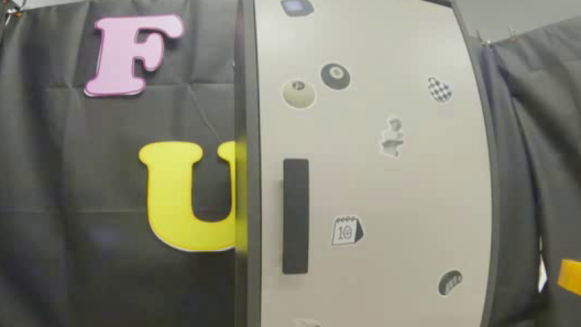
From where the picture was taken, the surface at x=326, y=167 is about 0.437 metres away.
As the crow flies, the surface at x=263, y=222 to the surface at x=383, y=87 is 0.268 metres.
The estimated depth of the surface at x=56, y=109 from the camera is 0.862 metres.
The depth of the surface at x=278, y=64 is 0.452 metres.
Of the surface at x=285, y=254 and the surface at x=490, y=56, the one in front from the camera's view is the surface at x=285, y=254.
